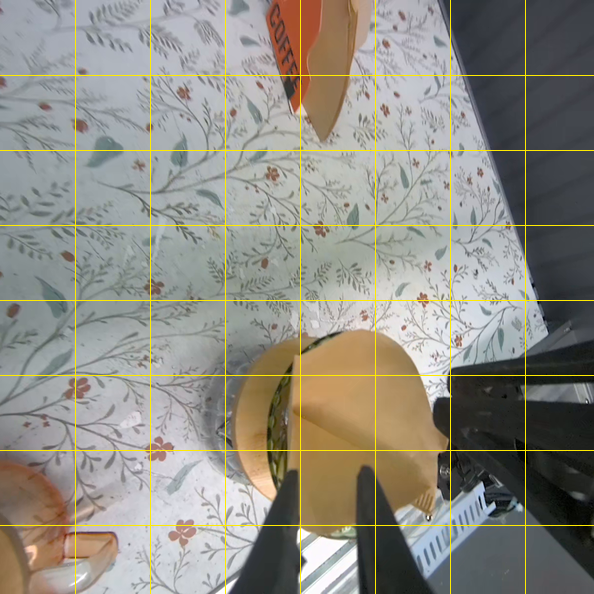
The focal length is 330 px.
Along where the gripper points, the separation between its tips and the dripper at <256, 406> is 9.2 centimetres.
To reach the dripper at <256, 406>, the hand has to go left.
